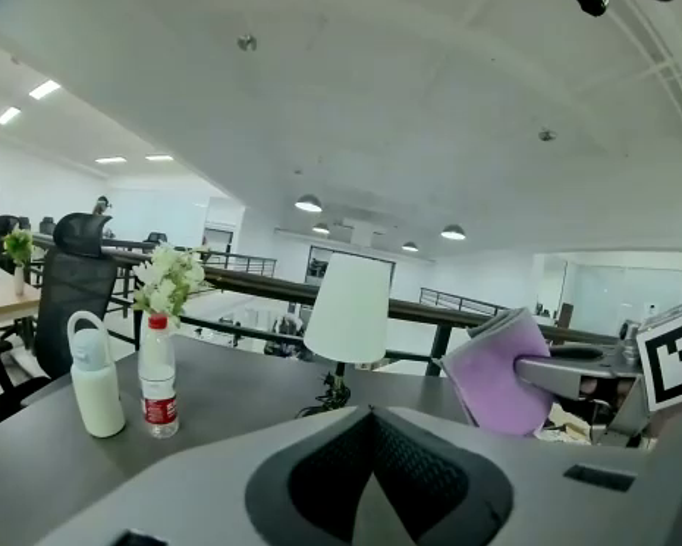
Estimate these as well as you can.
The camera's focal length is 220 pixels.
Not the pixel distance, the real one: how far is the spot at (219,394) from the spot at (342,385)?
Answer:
About 323 mm
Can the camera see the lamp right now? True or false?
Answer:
True
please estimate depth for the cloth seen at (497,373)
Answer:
About 189 mm
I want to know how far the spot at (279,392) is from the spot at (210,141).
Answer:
About 3563 mm
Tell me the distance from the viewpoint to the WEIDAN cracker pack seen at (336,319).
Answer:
I can't spot any WEIDAN cracker pack.
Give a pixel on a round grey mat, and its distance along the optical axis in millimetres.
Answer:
There isn't a round grey mat in this view.
